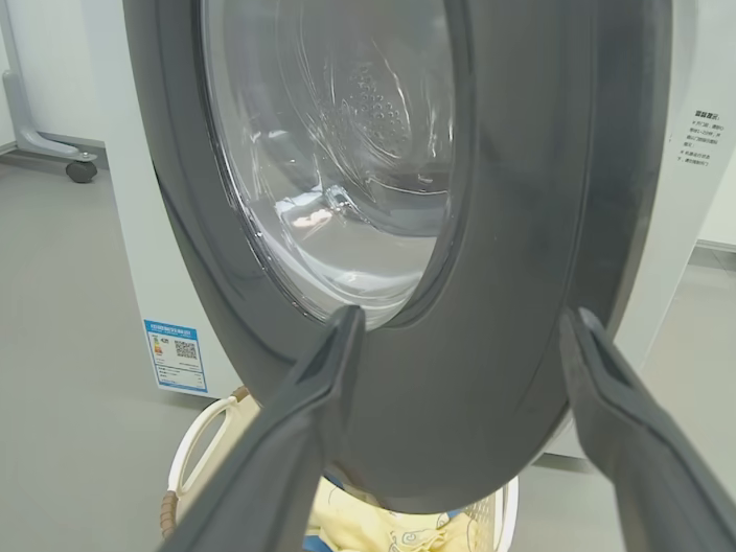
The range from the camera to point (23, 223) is 1.157 m.
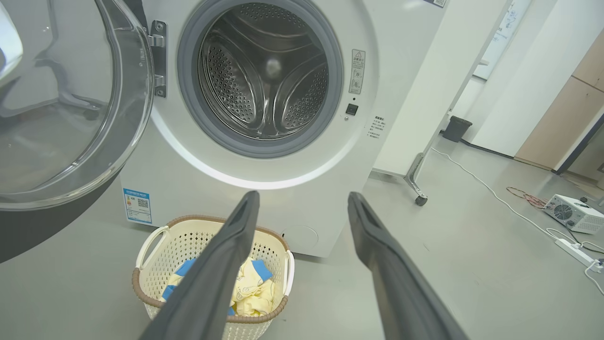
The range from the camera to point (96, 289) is 0.487 m.
